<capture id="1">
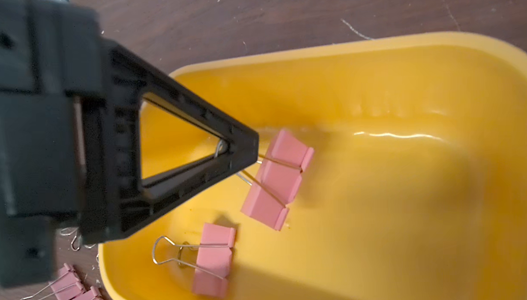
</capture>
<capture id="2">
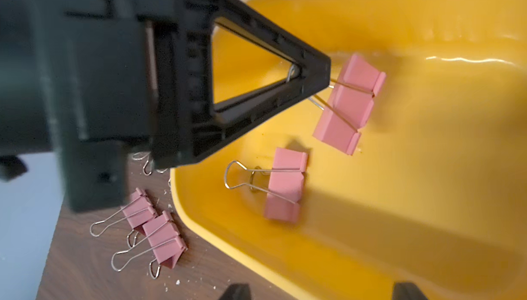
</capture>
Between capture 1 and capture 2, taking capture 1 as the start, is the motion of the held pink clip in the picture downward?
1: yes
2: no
2
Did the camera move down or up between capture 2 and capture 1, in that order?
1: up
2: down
1
